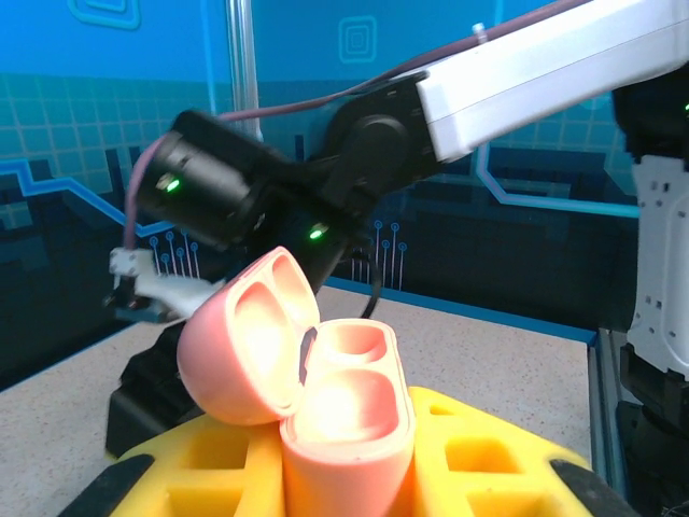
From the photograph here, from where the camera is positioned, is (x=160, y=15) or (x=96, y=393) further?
(x=160, y=15)

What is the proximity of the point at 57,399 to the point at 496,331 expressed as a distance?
25.97 inches

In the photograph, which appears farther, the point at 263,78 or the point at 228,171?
the point at 263,78

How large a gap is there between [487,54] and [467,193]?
1.768 feet

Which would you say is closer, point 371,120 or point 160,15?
point 371,120

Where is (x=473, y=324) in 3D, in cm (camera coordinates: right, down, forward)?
(22.5, 11.7, 73.2)

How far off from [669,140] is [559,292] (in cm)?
47.3

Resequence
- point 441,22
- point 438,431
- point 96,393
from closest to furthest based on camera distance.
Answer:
point 438,431
point 96,393
point 441,22

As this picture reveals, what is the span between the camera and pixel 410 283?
34.10 inches

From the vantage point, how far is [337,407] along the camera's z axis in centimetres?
7.2

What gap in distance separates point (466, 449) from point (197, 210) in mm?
200

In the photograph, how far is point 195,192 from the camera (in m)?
0.228

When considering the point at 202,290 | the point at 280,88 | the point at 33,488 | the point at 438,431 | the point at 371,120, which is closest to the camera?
the point at 438,431

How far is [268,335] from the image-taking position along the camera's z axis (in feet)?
0.248

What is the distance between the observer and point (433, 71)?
23.1cm

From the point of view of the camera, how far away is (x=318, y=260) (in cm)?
25.0

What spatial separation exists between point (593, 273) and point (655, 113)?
46.0cm

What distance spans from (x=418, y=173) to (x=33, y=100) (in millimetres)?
593

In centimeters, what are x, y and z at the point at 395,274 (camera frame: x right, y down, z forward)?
(10.7, 3.4, 87.5)

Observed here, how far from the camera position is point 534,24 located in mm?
247

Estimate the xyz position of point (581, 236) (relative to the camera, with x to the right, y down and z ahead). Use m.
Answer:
(0.394, -0.036, 0.691)

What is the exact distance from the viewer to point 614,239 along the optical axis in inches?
26.39

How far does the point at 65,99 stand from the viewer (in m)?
0.600
